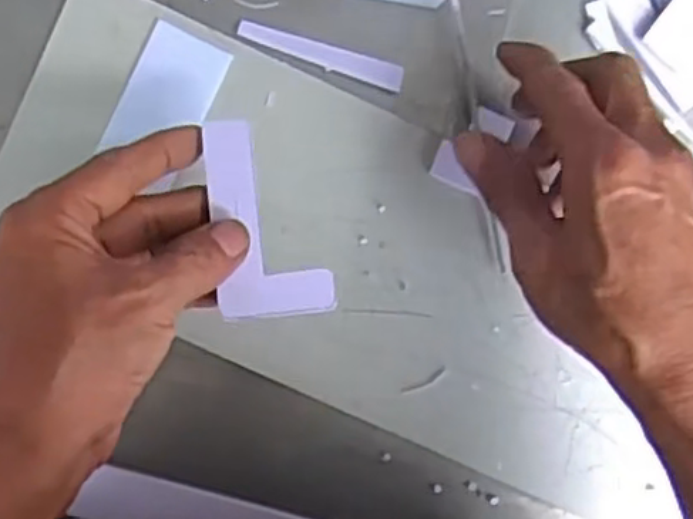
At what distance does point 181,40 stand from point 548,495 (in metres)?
0.279

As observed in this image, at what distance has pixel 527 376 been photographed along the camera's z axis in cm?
45.0

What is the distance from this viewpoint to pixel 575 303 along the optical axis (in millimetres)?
342

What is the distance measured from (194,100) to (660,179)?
0.681 feet

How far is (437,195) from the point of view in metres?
0.438

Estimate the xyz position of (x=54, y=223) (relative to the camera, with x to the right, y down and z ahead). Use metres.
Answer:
(-0.105, -0.013, 0.323)

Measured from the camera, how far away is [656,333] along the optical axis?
1.084 ft

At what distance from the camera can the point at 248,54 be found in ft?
1.401

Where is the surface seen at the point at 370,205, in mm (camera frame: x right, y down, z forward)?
(11, -26, 437)

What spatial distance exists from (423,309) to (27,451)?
0.693 feet

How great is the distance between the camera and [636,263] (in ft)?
1.096

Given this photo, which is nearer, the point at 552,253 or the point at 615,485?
the point at 552,253

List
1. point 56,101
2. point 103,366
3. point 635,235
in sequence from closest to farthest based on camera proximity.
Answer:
point 103,366, point 635,235, point 56,101

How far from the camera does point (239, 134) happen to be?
38.7cm

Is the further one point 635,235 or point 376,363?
point 376,363

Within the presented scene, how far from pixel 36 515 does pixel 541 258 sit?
0.204m

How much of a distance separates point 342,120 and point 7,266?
179mm

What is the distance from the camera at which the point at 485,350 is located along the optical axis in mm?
448

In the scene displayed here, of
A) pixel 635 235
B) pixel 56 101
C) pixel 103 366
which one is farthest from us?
pixel 56 101

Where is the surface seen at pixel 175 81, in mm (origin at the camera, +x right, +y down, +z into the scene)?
(-79, -83, 423)

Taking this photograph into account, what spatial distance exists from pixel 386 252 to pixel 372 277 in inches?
0.55

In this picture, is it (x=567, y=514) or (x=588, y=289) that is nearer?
(x=588, y=289)

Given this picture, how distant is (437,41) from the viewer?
0.435 m
